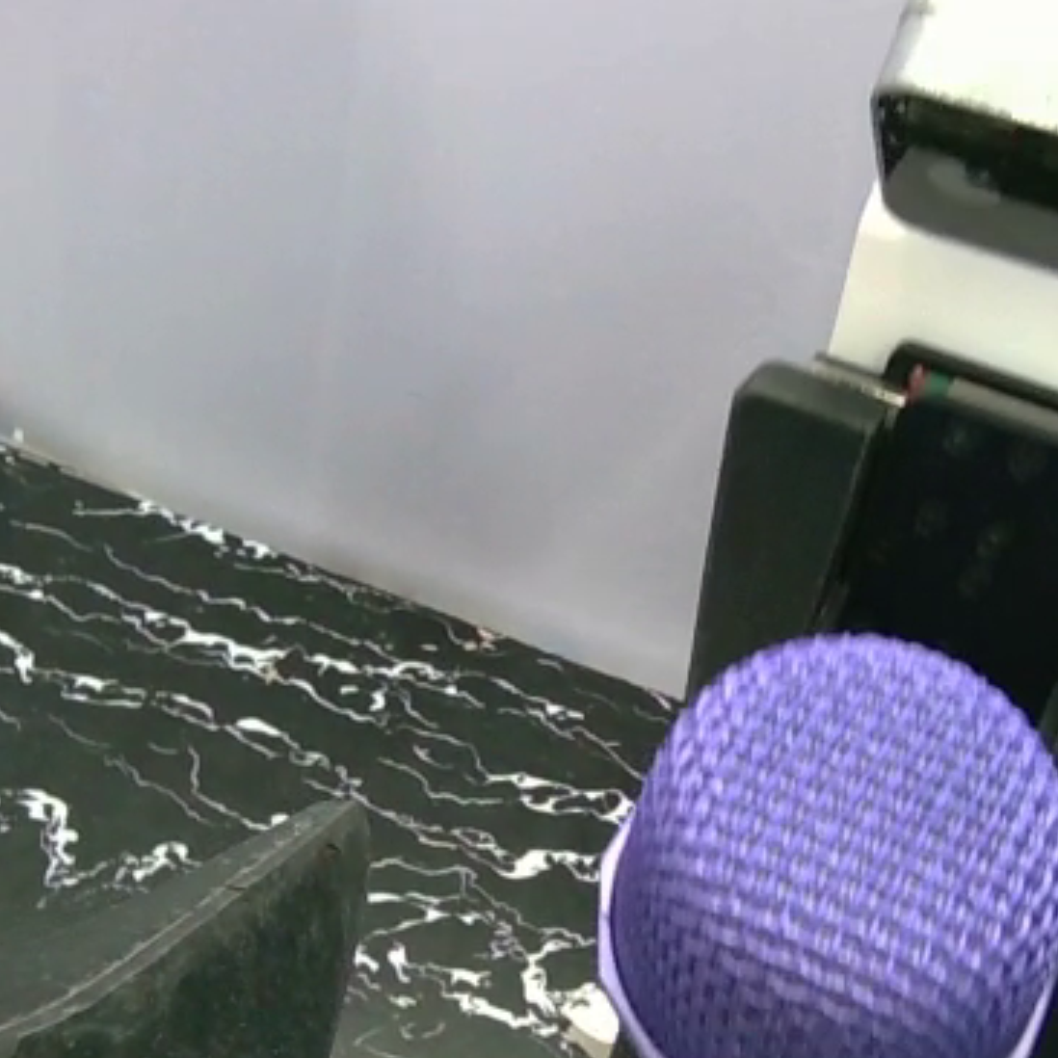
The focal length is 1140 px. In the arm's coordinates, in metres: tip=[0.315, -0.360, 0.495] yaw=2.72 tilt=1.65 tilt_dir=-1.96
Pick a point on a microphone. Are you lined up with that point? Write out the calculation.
Microphone: at (842, 874)
Spot straight below the gripper: below the image
Offset right in the image ≈ 0.002 m
Offset up in the image ≈ -0.035 m, ignoring height (the point only appears above the landing spot because of the viewpoint)
Image right, in the arm's axes = (cos(yaw), sin(yaw)) = (cos(2.72), sin(2.72)) = (-0.912, 0.409)
Image up, in the arm's axes = (-sin(yaw), cos(yaw)) = (-0.409, -0.912)
Move = offset right × image right + offset up × image up = 0.002 × (-0.912, 0.409) + (-0.035) × (-0.409, -0.912) = (0.012, 0.033) m
Target = tip + move = (0.315, -0.360) + (0.012, 0.033) = (0.327, -0.327) m
Distance to move = √(0.012² + 0.033²) = 0.035 m
Lined up (within 0.02 m)? 0.035 ≥ 0.02, so no
